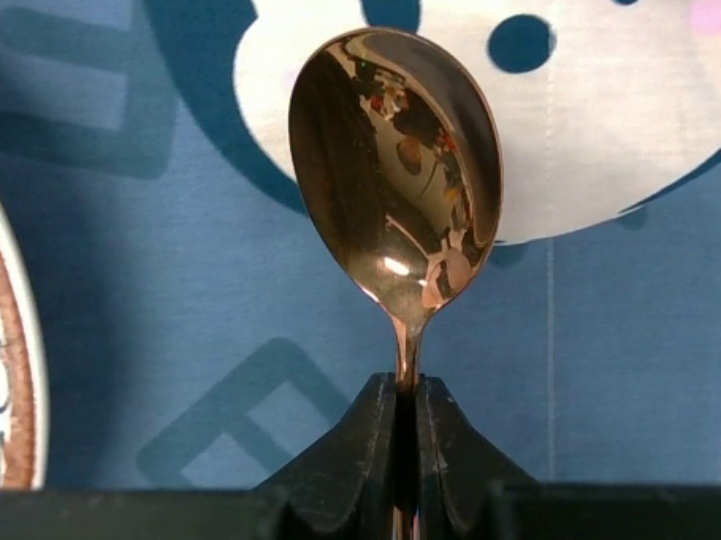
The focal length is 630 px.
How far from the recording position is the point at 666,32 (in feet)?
0.492

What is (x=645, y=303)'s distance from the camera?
161mm

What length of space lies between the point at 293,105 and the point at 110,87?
0.051 m

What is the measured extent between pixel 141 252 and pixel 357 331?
5.6cm

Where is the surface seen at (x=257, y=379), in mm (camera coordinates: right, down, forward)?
(-26, 28, 161)

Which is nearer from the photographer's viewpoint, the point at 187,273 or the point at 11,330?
the point at 11,330

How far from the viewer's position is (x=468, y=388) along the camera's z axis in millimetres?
163

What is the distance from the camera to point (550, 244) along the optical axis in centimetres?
15.7

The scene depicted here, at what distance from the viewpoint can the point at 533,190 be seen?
0.155m

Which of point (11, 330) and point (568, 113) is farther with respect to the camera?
point (568, 113)

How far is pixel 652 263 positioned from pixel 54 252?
150 millimetres

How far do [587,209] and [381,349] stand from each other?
64 mm

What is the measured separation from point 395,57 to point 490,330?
0.245ft

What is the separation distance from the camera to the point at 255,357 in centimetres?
16.0

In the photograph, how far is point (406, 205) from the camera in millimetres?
122

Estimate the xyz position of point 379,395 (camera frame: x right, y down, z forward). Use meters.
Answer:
(0.004, 0.025, 0.124)

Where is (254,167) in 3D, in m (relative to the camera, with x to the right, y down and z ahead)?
(-0.025, -0.024, 0.152)

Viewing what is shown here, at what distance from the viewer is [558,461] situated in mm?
168

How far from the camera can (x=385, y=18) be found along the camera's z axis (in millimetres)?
147
